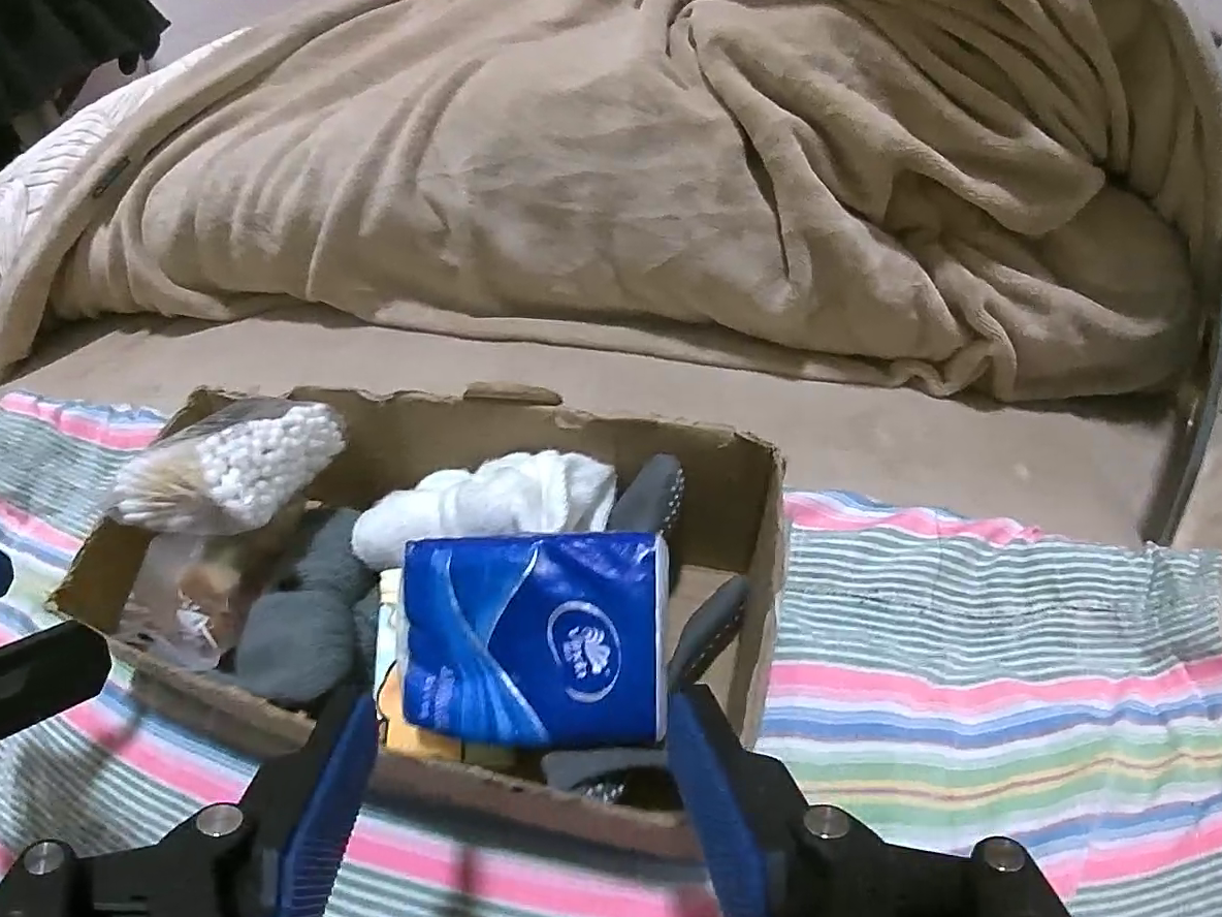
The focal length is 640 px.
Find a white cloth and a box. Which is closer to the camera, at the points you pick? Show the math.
White cloth: at (522, 491), depth ≈ 19.2 cm
Box: at (408, 434), depth ≈ 24.2 cm
Depths: 19.2 < 24.2
Closer to the camera: white cloth
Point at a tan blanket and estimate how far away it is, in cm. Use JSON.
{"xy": [890, 122], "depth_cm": 25.6}
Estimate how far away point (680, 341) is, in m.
0.38
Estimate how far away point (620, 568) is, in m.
0.16
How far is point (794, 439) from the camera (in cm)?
32.9
